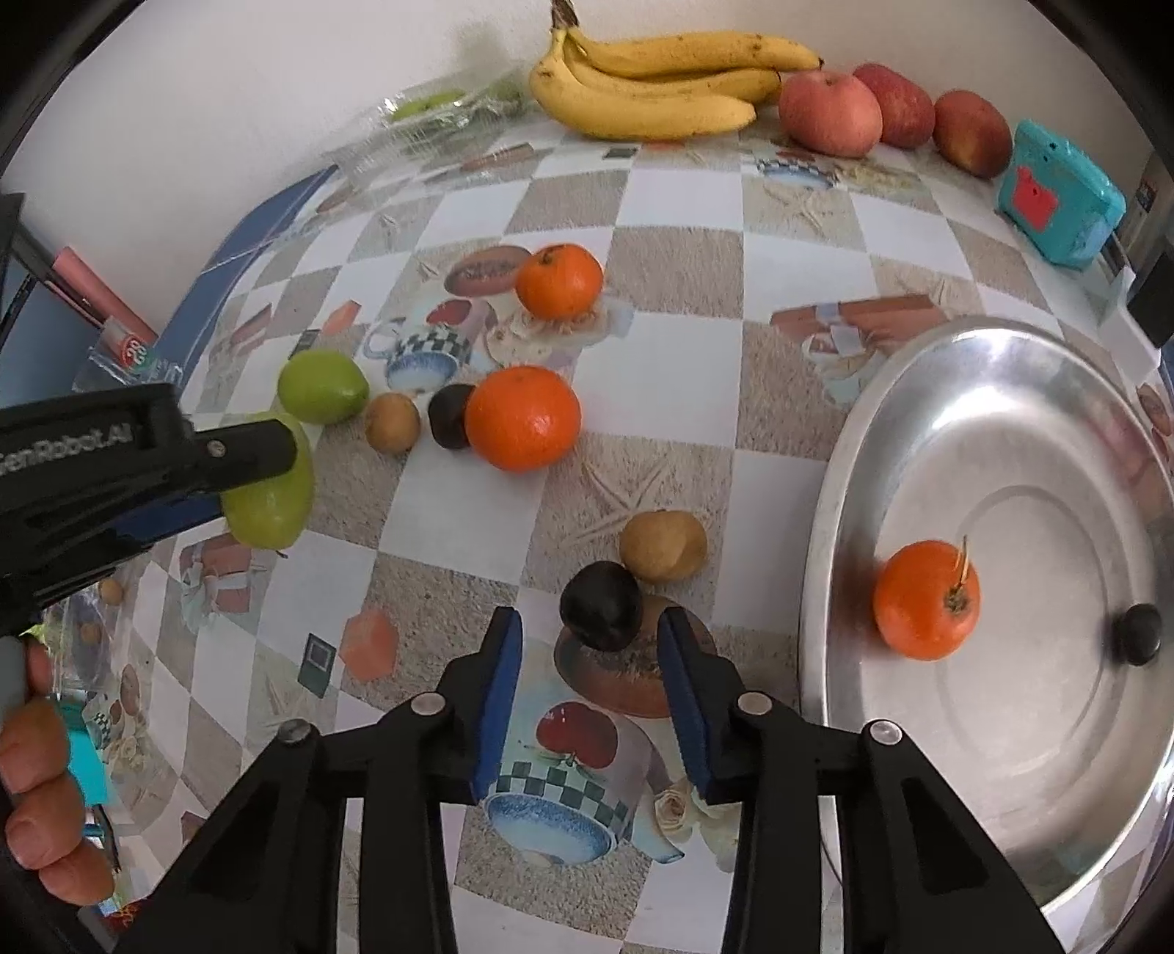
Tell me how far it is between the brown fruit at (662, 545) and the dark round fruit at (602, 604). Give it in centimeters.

approx. 2.4 cm

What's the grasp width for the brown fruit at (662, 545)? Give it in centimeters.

approx. 2.7 cm

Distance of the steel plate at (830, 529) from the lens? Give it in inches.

approx. 4.2 in

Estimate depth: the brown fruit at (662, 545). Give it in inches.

approx. 5.0 in

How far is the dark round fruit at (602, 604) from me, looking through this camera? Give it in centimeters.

approx. 12.4 cm

